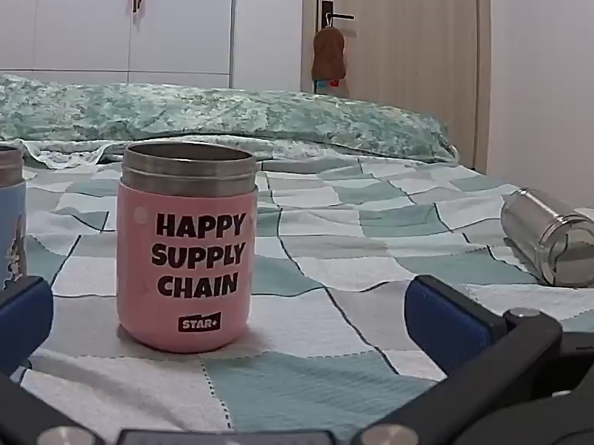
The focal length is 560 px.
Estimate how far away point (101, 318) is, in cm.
32.9
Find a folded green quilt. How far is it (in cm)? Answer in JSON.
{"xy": [122, 106], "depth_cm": 117.6}
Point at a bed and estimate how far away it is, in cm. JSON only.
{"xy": [307, 302], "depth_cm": 36.6}
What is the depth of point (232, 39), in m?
2.288
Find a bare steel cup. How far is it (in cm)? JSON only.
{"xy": [555, 246], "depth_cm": 38.3}
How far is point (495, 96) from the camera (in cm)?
236.0
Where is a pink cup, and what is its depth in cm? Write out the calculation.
Pixel: (187, 246)
Edges: (116, 246), (254, 250)
Span in the image = √((254 − 116)² + (250 − 246)²) = 138 px
True span ≈ 7.5 cm
Distance from the camera = focal length × true span ÷ span in the image = 560 × 7.5 ÷ 138 = 30.4 cm
